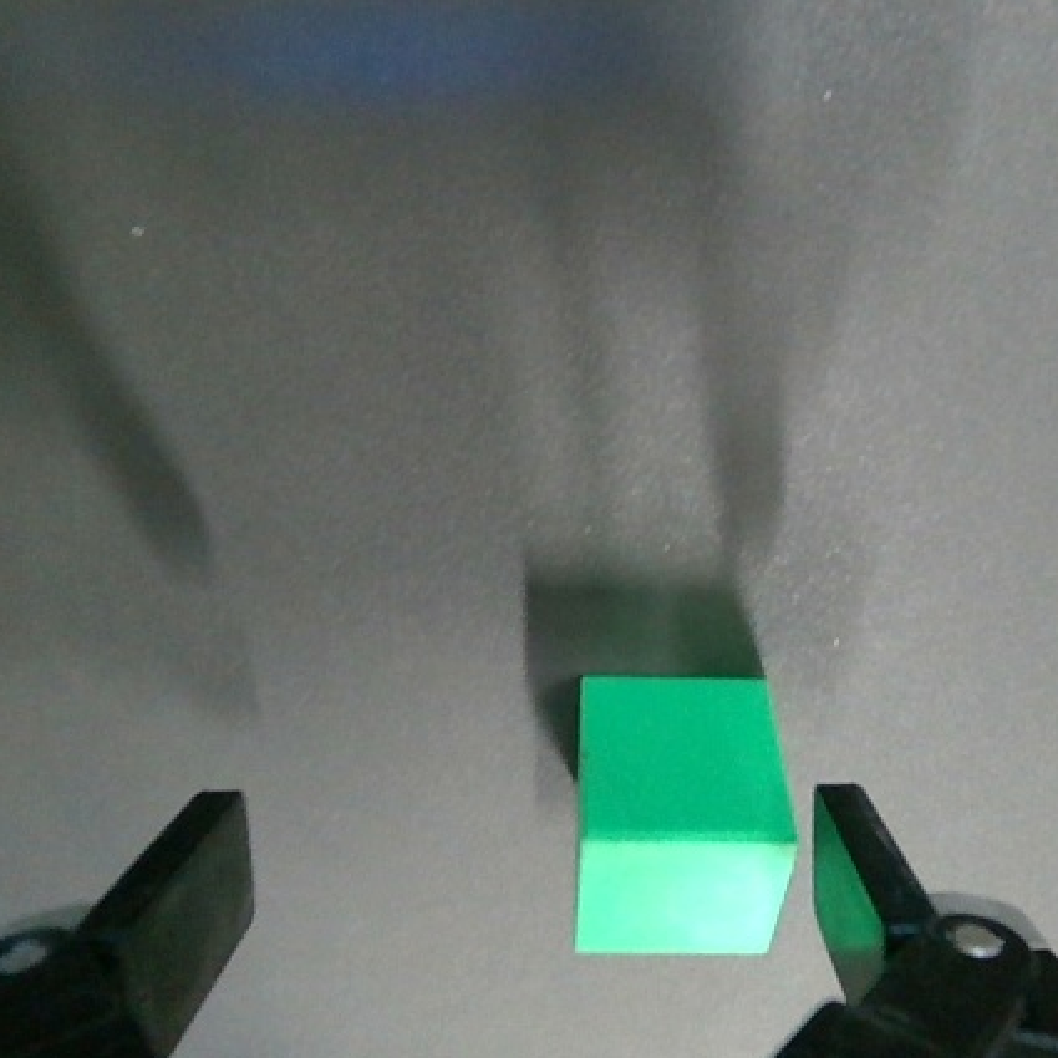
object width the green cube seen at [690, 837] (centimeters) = 3.3
